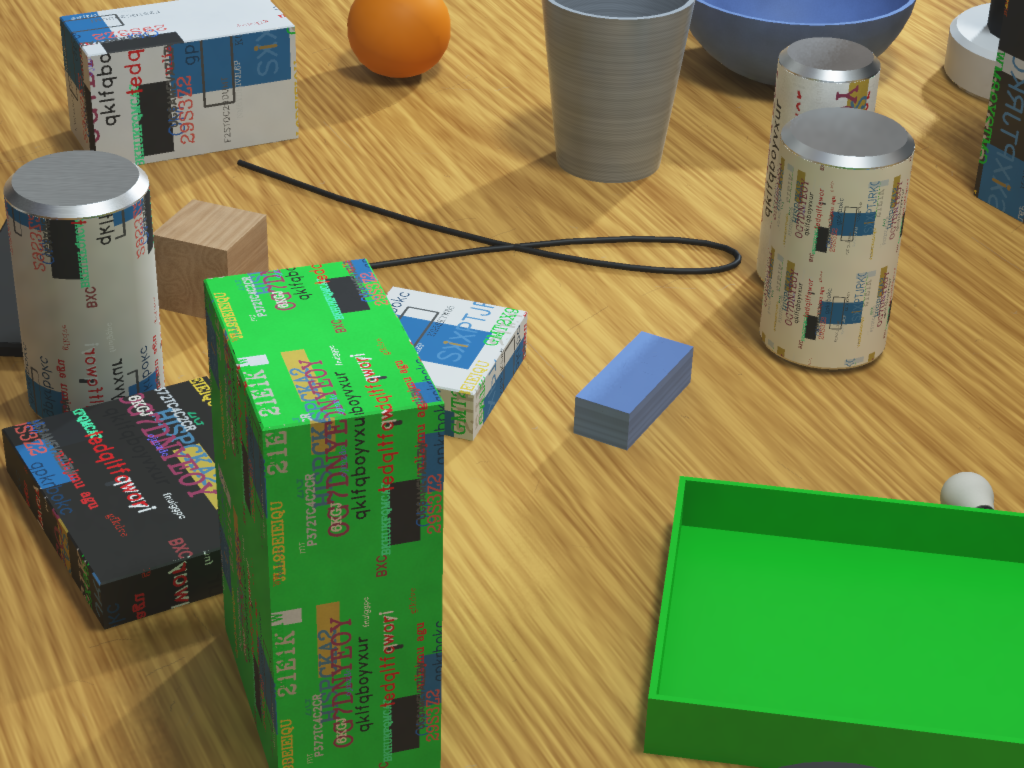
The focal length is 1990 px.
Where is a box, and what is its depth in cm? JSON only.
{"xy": [180, 78], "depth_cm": 118.8}
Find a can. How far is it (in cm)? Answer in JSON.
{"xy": [835, 237], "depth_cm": 97.8}
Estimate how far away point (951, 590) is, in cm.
86.6
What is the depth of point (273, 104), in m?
1.223
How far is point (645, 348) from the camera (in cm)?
99.7
